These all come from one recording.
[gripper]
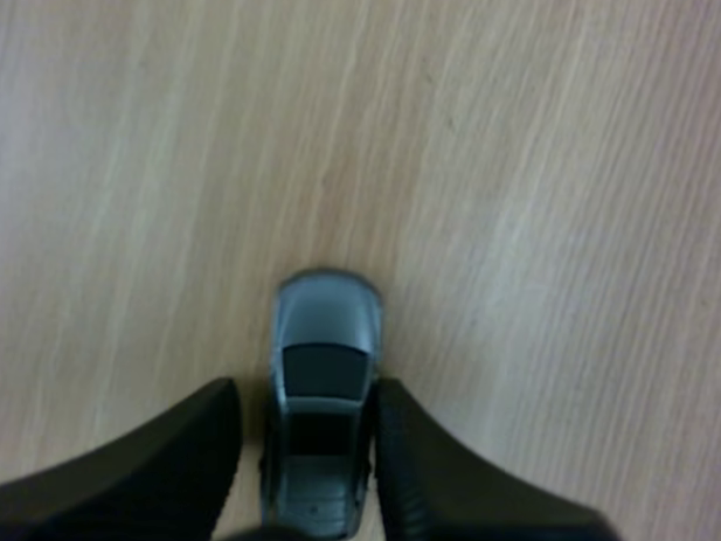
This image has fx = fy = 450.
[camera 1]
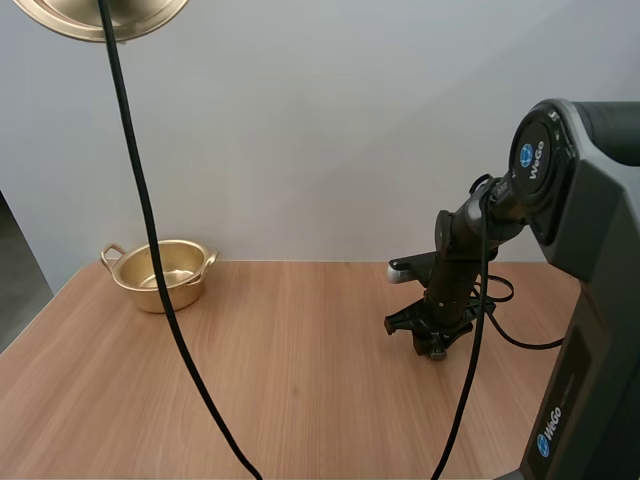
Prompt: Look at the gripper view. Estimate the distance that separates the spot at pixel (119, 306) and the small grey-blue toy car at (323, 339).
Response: 56 mm.

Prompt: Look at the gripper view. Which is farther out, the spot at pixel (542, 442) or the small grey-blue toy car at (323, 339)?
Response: The spot at pixel (542, 442).

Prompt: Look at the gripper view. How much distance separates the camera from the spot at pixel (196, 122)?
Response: 114 mm.

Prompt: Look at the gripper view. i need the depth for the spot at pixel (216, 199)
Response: 117 mm.

